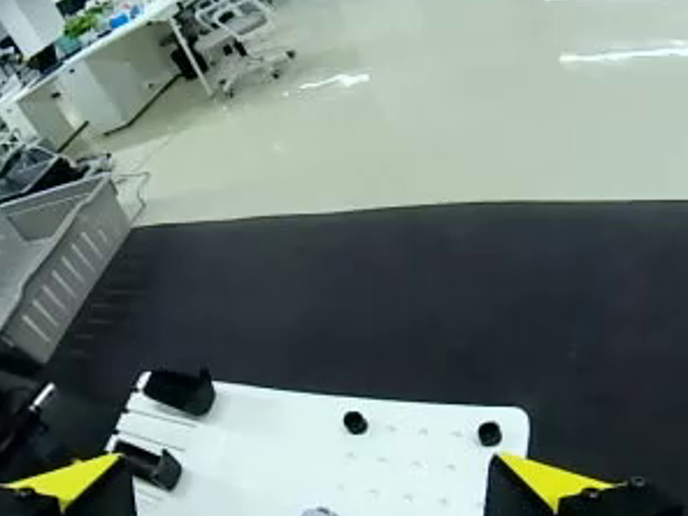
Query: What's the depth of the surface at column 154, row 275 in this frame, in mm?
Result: Estimated at 487 millimeters.
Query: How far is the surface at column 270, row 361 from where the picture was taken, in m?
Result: Roughly 0.349 meters from the viewpoint.
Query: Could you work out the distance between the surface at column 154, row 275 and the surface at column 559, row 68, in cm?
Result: Best guess: 214.9 centimeters.
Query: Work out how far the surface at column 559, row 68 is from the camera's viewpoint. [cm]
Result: Close to 202.2 centimeters.
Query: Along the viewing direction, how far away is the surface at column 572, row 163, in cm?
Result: 153.7 centimeters or so.
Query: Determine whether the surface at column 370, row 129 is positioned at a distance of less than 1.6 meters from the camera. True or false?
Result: False
